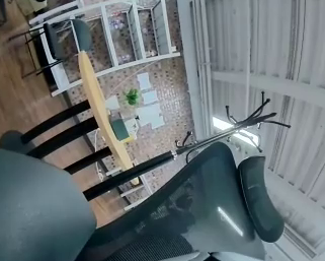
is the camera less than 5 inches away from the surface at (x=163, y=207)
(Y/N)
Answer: N
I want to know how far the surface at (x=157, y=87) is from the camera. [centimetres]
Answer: 300.0 centimetres
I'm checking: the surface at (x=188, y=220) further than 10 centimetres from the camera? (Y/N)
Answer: Y
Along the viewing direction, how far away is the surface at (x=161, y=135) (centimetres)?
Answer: 327.9 centimetres
